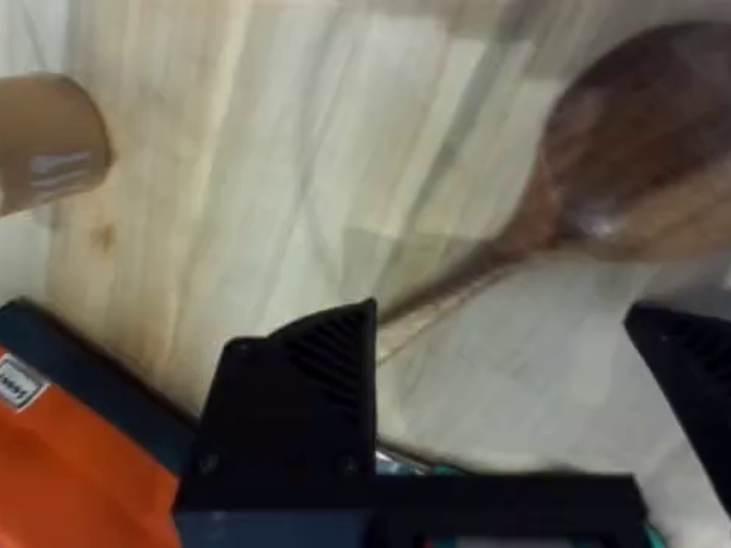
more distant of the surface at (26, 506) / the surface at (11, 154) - The surface at (26, 506).
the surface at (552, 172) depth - 0.193 m.
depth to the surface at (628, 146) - 0.178 m.
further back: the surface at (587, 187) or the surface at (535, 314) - The surface at (535, 314).
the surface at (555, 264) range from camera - 0.212 m.
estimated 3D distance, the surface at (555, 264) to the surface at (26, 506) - 0.277 m.
